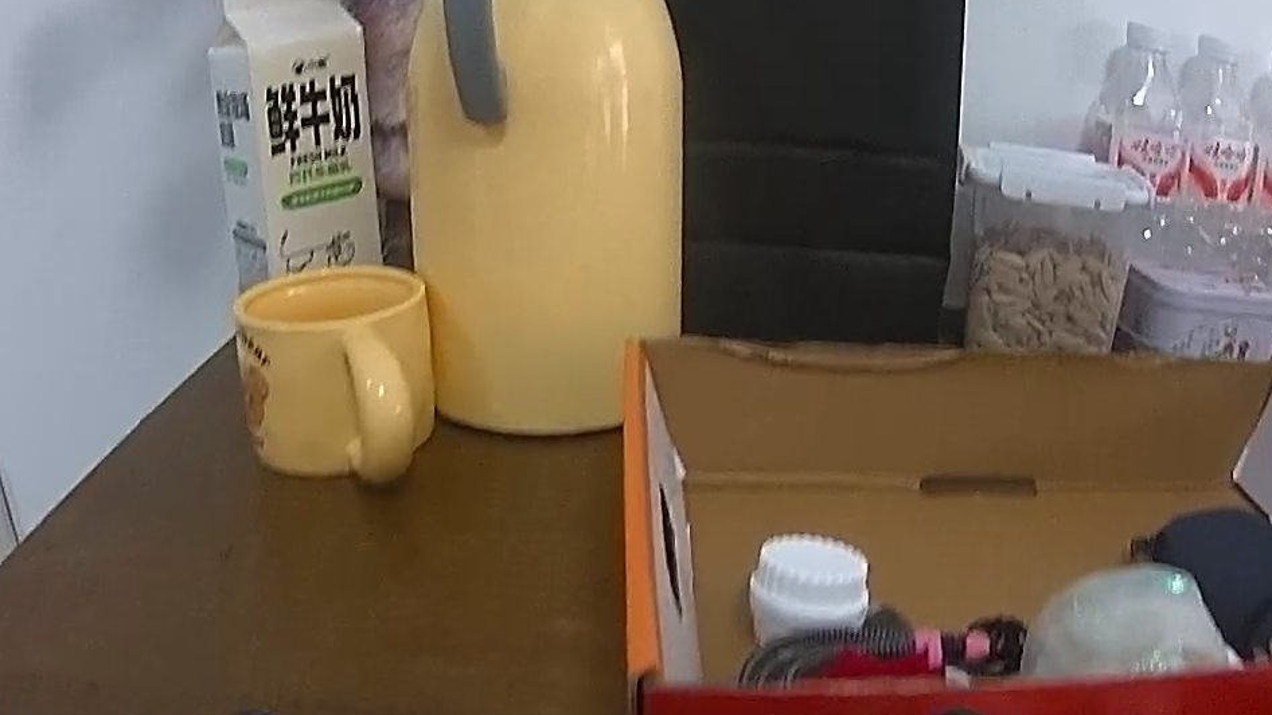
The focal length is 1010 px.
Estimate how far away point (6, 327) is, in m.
0.784
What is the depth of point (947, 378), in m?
0.427
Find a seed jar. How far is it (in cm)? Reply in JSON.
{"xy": [1045, 268], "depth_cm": 56.3}
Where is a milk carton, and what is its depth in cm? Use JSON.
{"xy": [299, 140], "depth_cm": 52.2}
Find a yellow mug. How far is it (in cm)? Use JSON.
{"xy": [339, 389], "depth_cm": 43.9}
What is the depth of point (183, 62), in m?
0.674
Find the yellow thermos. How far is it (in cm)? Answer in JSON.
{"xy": [547, 153], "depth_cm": 43.9}
